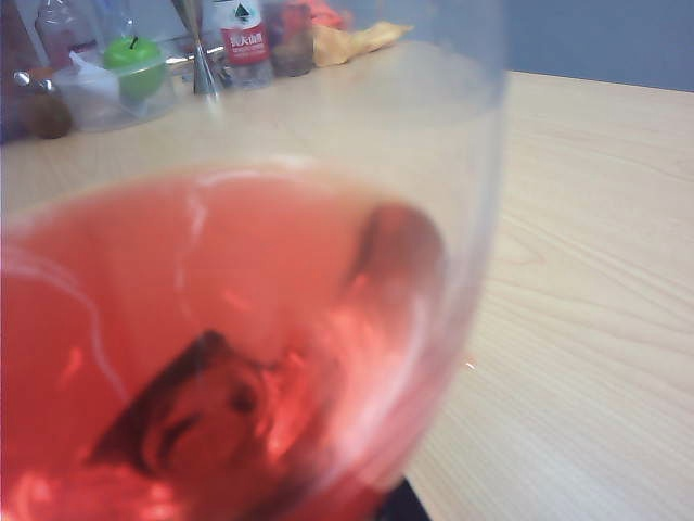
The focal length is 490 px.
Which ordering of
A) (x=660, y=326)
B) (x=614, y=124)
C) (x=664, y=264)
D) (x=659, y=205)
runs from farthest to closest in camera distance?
1. (x=614, y=124)
2. (x=659, y=205)
3. (x=664, y=264)
4. (x=660, y=326)

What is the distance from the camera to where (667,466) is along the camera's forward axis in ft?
0.552

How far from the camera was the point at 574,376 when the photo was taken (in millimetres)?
208

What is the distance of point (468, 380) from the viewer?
0.214 metres

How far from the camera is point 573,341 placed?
22.5cm

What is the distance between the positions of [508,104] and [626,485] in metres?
0.481

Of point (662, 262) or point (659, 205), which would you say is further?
point (659, 205)

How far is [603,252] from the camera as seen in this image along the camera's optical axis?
11.14 inches

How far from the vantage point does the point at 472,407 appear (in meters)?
0.202

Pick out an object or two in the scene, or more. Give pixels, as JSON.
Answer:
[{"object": "bowl", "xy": [249, 326]}]

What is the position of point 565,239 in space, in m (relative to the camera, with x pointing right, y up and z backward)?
(0.129, 0.012, -0.300)

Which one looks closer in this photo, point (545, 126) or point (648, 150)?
point (648, 150)

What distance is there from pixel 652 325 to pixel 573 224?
4.01 inches

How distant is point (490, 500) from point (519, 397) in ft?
0.158

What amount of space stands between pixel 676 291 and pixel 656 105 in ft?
1.065

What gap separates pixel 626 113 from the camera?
0.480 meters

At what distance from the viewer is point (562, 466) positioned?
0.174m

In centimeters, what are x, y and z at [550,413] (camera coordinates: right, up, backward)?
(7.7, -6.0, -19.4)
